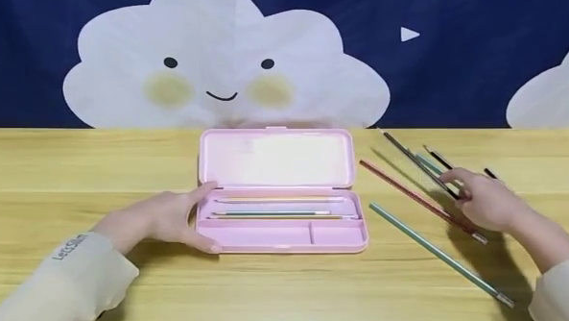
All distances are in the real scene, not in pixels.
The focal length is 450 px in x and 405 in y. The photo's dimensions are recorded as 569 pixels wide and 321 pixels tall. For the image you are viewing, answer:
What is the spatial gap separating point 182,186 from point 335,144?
21.1 cm

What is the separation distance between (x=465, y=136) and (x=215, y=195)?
382 millimetres

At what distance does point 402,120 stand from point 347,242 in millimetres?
244

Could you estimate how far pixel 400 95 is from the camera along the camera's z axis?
649mm

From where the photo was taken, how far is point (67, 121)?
64.8 cm

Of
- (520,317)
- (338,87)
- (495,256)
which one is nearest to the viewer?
(520,317)

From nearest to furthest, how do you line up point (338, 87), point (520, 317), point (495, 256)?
point (520, 317) → point (495, 256) → point (338, 87)

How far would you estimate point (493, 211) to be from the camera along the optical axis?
48.2 cm

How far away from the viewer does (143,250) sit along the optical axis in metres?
0.518

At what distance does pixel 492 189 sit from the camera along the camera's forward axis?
1.657 feet

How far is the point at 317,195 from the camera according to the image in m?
0.581

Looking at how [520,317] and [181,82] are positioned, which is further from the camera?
[181,82]

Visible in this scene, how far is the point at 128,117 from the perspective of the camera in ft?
2.114

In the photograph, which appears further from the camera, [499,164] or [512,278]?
[499,164]

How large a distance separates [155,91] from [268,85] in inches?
6.24

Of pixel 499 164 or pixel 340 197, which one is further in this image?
pixel 499 164

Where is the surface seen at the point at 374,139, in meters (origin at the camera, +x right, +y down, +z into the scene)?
(0.129, -0.035, 0.671)

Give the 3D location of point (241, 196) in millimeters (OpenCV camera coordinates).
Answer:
(-55, 50, 570)

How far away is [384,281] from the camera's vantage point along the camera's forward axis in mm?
515

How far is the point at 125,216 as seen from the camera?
0.440 m

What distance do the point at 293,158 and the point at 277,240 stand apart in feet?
0.415

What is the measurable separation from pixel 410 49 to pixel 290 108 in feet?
0.593

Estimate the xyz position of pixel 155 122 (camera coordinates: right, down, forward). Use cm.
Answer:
(-19.3, -6.2, 65.2)
